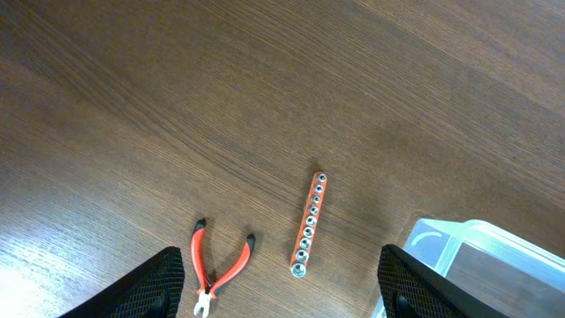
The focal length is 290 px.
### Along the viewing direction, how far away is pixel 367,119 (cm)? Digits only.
35.8

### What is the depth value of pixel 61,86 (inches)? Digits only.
13.5

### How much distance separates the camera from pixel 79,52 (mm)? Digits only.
347

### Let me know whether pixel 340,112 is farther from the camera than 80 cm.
no

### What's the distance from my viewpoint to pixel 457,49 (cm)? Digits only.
37.1

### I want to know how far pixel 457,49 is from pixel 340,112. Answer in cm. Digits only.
17.9

